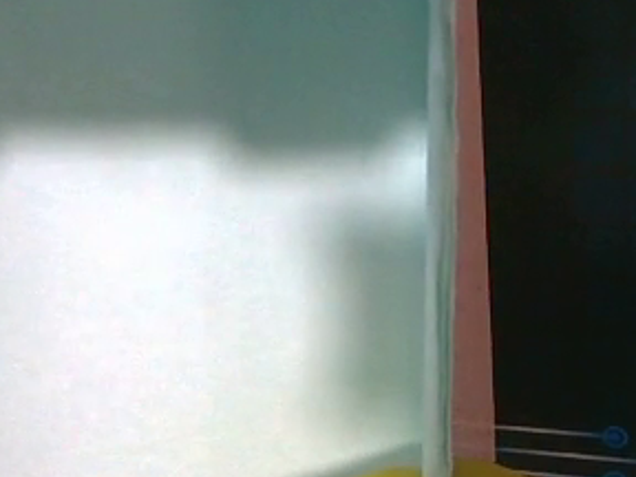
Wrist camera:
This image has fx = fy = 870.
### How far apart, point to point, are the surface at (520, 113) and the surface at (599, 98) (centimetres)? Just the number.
5.1

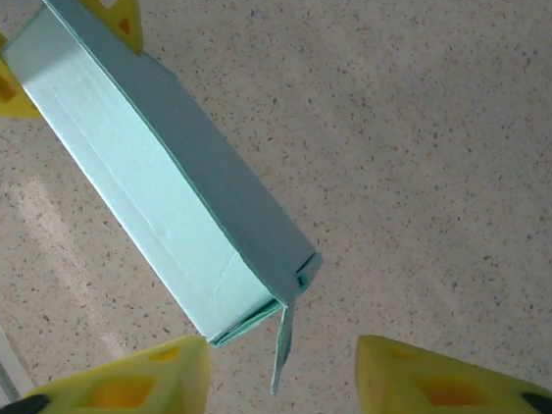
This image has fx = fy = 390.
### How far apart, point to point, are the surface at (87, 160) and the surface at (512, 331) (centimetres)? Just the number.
29.8

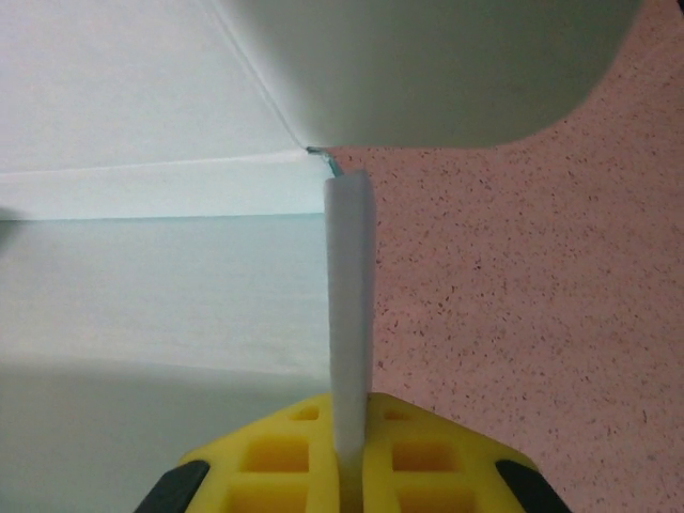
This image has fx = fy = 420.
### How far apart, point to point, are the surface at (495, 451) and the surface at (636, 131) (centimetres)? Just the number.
43.7

